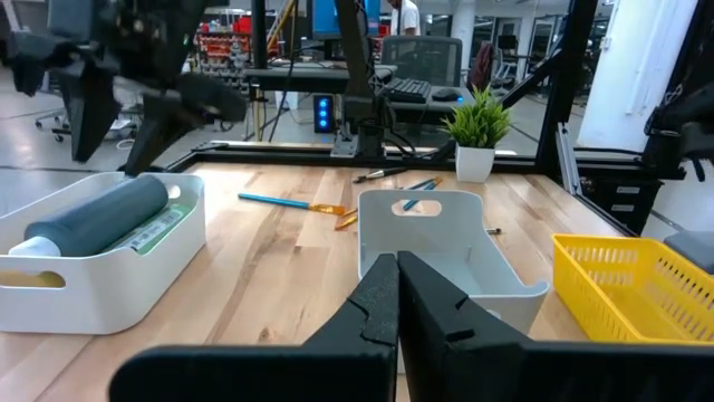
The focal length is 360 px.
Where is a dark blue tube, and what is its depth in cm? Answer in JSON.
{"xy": [102, 218], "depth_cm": 34.3}
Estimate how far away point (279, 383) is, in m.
0.037
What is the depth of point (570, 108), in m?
0.676
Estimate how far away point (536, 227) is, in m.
0.522
